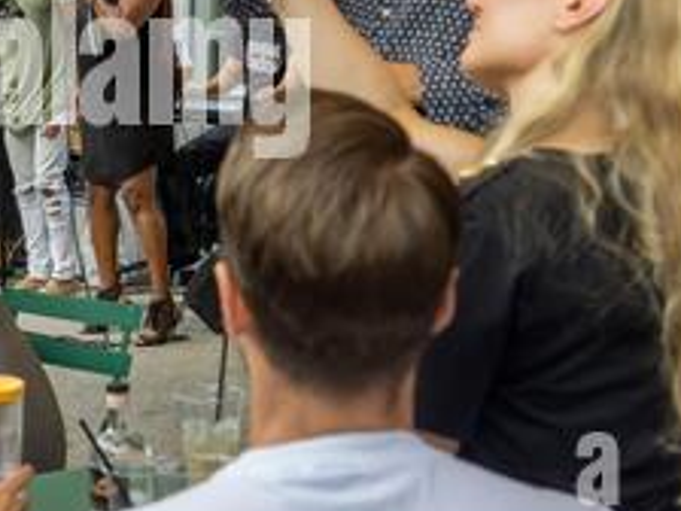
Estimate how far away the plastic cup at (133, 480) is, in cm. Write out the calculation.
Edges: (133, 455), (133, 506)
True size ≈ 7.9 cm
Apparent size = 506 - 455 = 51 px
Focal length ≈ 1850 px
Depth = focal length * true size / apparent size = 1850 * 7.9 / 51 = 286.6 cm
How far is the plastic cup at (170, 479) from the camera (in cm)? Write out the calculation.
Edges: (170, 458), (170, 495)
True size ≈ 5.8 cm
Apparent size = 495 - 458 = 37 px
Depth = focal length * true size / apparent size = 1850 * 5.8 / 37 = 290.0 cm
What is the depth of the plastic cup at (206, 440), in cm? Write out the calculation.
Edges: (202, 386), (201, 479)
True size ≈ 14.4 cm
Apparent size = sqrt((202 - 201)^2 + (479 - 386)^2) = 93 px
Depth = focal length * true size / apparent size = 1850 * 14.4 / 93 = 286.5 cm
